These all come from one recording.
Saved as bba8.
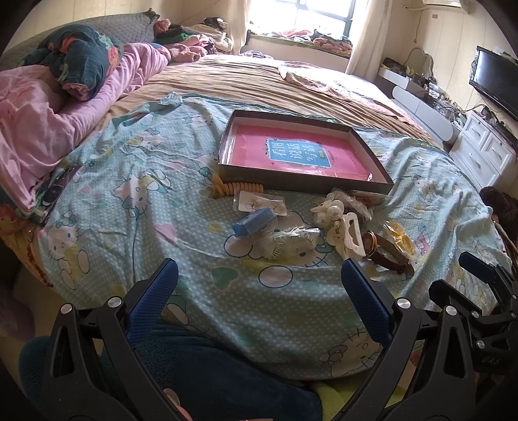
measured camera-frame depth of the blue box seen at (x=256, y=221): 21.6 cm.
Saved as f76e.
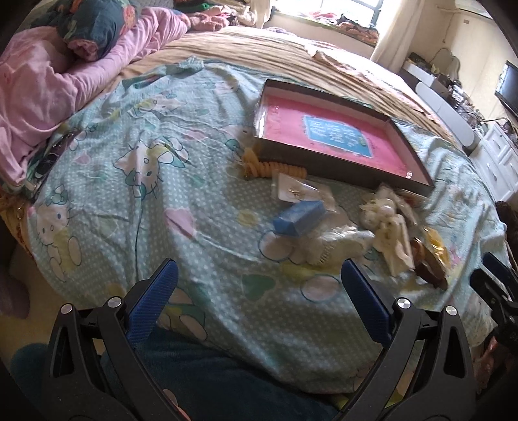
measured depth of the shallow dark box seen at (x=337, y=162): 21.7 cm.
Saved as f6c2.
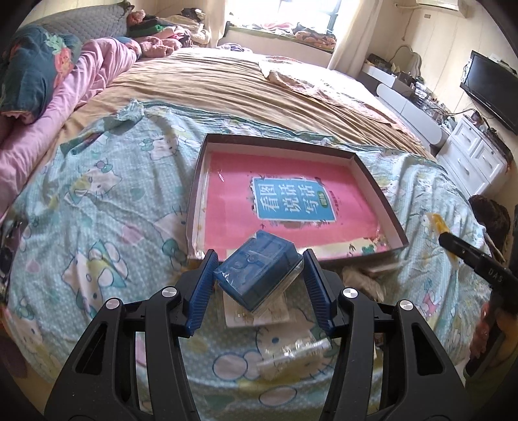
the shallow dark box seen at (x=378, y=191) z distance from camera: 31.3 cm.
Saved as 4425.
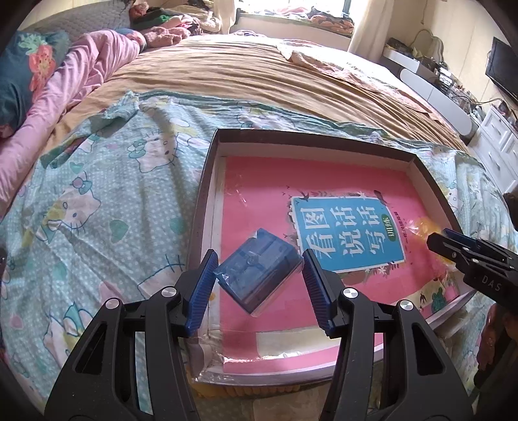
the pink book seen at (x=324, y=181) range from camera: 22.2 cm.
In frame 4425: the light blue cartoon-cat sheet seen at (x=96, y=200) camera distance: 18.0 cm.
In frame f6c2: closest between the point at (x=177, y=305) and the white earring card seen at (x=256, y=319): The point at (x=177, y=305).
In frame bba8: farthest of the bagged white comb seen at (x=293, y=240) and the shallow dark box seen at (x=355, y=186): The shallow dark box.
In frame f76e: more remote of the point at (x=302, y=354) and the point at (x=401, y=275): The point at (x=401, y=275).
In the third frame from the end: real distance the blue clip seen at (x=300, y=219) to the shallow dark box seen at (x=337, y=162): 10.3 cm.
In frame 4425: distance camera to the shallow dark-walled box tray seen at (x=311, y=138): 22.3 cm.
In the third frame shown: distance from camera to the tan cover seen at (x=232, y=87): 59.3 cm.
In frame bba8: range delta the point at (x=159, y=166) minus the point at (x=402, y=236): 7.8 cm.
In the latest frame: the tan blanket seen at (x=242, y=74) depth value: 43.6 cm.
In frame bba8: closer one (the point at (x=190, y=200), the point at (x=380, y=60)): The point at (x=190, y=200).
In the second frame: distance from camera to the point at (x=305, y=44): 95.6 cm.
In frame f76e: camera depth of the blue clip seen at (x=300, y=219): 15.9 cm.
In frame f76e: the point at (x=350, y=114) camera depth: 37.6 cm.
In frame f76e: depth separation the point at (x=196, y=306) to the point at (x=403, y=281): 2.6 cm.
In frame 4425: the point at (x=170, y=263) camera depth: 14.9 cm.
